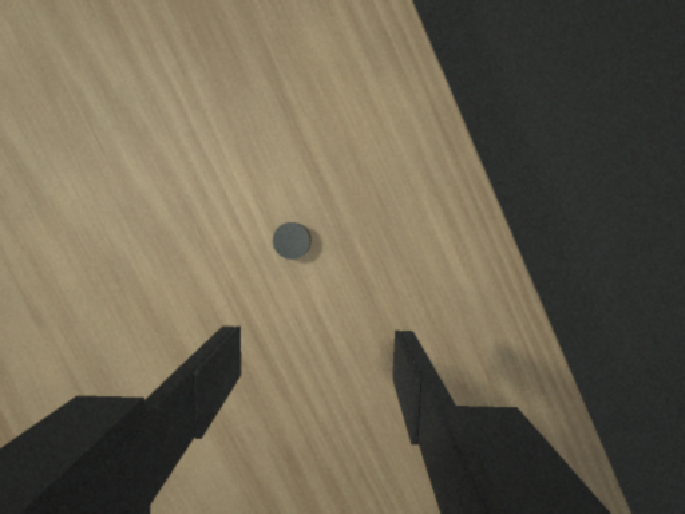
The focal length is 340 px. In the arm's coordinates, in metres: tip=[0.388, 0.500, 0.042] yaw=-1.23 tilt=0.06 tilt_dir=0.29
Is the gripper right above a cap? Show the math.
Cap: pixel (292, 240)
Going straight down, the gripper lands at: (328, 300)
Gap right in the image ≈ -0.026 m
Gap up in the image ≈ 0.045 m
Image right, in the arm's axes = (cos(yaw), sin(yaw)) = (cos(-1.23), sin(-1.23)) = (0.334, -0.942)
Image up, in the arm's axes = (-sin(yaw), cos(yaw)) = (0.942, 0.334)
Move = gap right * image right + gap up * image up = -0.026 * (0.334, -0.942) + 0.045 * (0.942, 0.334) = (0.034, 0.040) m
Goal = tip + move = (0.388, 0.500) + (0.034, 0.040) = (0.422, 0.540) m
Distance to move = sqrt(0.034^2 + 0.040^2) = 0.052 m
Lined up (within 0.02 m)? 0.052 >= 0.02, so no
